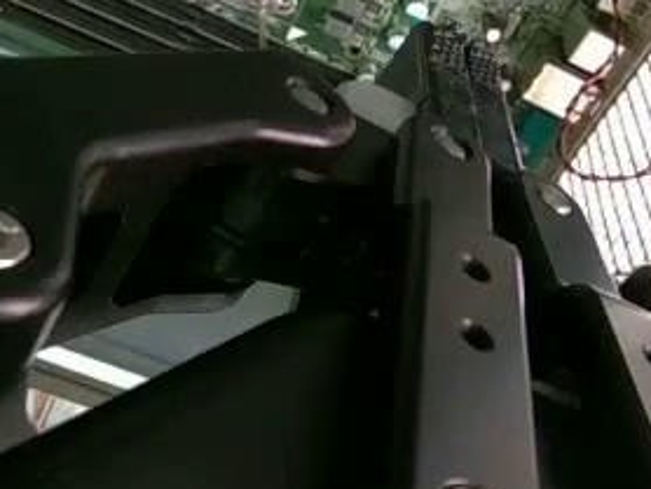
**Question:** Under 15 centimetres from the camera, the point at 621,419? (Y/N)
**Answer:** Y.

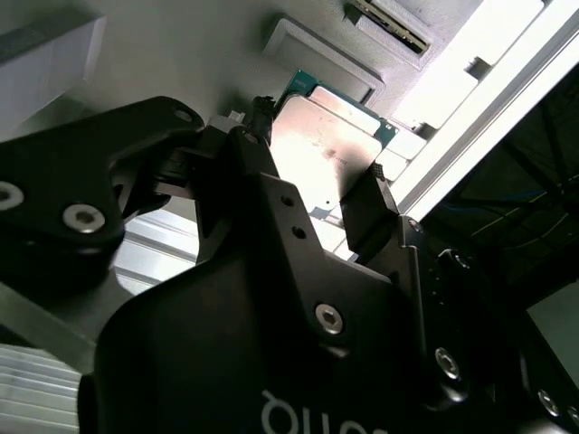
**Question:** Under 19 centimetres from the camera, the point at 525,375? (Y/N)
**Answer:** Y.

